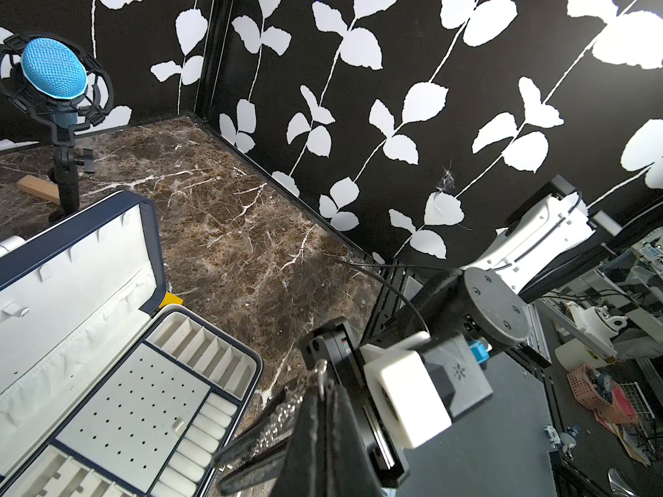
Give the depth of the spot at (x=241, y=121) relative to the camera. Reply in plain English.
Measured from the camera, the spot at (x=241, y=121) is 0.826 meters away.
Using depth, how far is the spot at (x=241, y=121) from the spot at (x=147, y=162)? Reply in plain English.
The vector from the spot at (x=241, y=121) to the spot at (x=147, y=162) has a length of 0.317 meters.
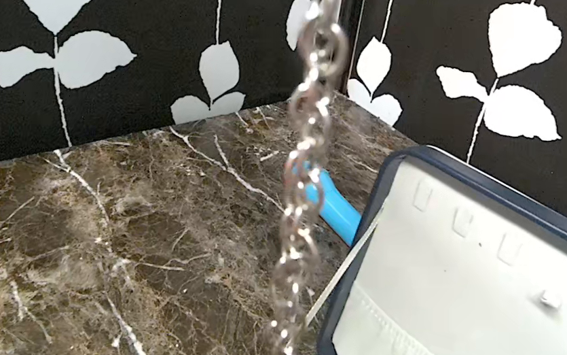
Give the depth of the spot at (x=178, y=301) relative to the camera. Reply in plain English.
Measured from the camera, the spot at (x=178, y=301) is 0.449 meters away.
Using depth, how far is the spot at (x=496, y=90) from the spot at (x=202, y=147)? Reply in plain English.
The vector from the spot at (x=496, y=90) to the spot at (x=202, y=147) has a length of 0.433 meters.
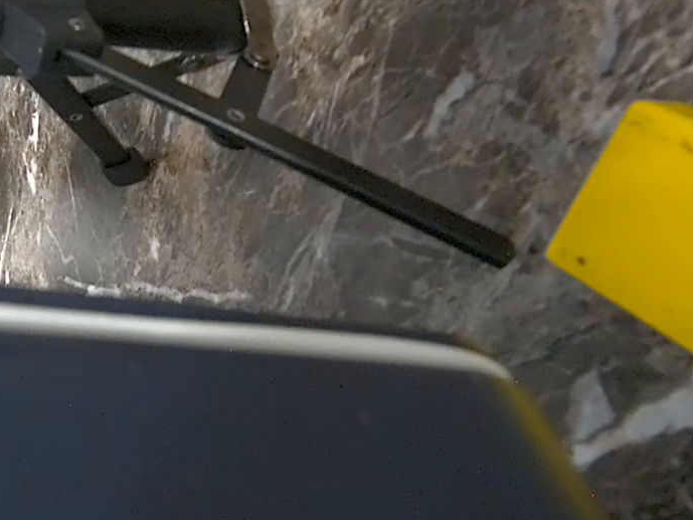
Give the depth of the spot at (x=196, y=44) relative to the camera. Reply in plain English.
Measured from the camera, the spot at (x=196, y=44) is 0.183 meters away.
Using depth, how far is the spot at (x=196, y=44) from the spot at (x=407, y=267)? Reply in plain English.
The vector from the spot at (x=196, y=44) to the spot at (x=407, y=267) has a length of 0.077 meters.
